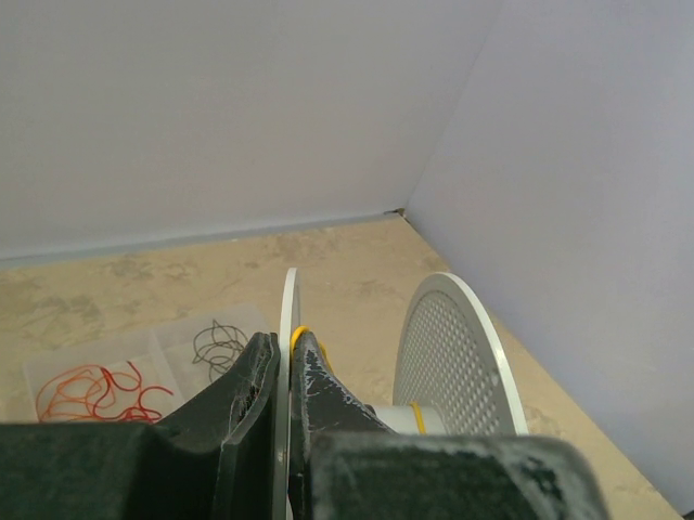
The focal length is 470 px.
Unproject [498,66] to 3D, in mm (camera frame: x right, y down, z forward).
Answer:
(272, -350, 864)

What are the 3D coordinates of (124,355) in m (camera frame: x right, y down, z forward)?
(-0.284, 0.122, 0.571)

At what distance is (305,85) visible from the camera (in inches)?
28.78

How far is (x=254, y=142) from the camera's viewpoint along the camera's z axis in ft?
2.473

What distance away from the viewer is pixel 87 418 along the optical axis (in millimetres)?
507

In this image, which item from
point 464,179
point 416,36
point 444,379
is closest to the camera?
point 444,379

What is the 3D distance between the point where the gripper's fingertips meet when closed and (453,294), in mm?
62

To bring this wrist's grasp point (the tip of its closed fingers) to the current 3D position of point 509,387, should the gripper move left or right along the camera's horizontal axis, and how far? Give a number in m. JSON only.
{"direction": "right", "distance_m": 0.065}

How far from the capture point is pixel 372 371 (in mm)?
707

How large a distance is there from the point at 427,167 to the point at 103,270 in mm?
685

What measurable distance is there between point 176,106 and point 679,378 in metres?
0.822

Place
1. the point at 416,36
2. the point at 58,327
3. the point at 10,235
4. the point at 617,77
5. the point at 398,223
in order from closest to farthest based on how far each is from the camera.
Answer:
the point at 58,327, the point at 10,235, the point at 617,77, the point at 416,36, the point at 398,223

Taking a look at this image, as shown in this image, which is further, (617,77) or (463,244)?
(463,244)

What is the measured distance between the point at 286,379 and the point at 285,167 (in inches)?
29.52

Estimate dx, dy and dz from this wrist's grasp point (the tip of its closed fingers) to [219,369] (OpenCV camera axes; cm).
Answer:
(-15.2, 12.1, 46.5)

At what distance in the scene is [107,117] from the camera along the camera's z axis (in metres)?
0.602

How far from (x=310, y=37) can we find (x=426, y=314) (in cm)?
60.2

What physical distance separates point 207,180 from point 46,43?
300 millimetres

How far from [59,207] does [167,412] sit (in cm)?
34.8

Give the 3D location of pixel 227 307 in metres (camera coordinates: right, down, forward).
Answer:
(-0.186, 0.073, 0.710)

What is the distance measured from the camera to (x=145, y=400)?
548mm

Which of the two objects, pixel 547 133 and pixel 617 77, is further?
pixel 547 133

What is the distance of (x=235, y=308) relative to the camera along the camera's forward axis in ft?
2.163

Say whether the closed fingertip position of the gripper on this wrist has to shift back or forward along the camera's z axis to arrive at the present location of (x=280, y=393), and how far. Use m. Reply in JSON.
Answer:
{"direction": "back", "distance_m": 0.043}

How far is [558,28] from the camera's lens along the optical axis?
768 millimetres

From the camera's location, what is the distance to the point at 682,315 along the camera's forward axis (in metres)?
0.691

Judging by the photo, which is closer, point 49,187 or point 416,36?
point 49,187
